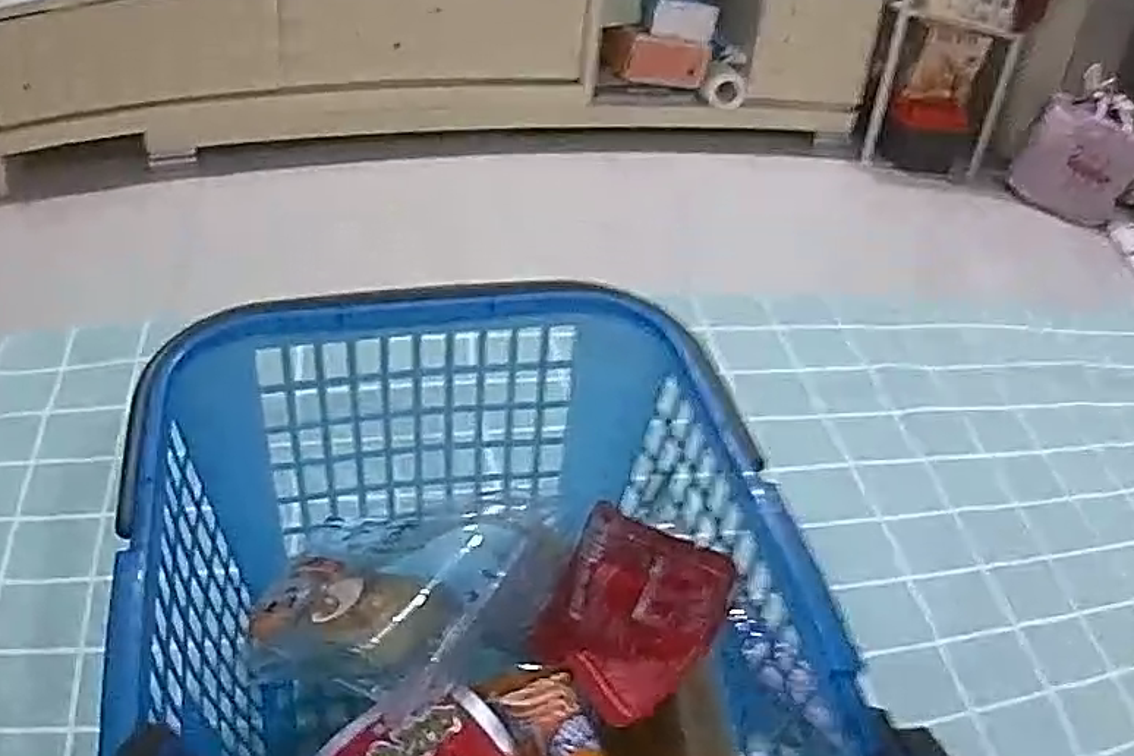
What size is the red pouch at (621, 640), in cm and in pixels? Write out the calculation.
Real size ≈ 5.6 cm
Endpoints: (590, 705), (672, 537)
Apparent size = √((672 - 590)² + (705 - 537)²) = 187 px
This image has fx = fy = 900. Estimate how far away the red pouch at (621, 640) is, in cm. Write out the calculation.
Distance = focal length × real size / apparent size = 900 × 5.6 / 187 = 27.0 cm
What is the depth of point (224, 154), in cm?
146.0
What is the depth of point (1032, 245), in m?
1.51
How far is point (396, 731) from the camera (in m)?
0.26
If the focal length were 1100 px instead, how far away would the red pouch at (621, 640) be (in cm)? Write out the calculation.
Distance = focal length × real size / apparent size = 1100 × 5.6 / 187 = 32.9 cm
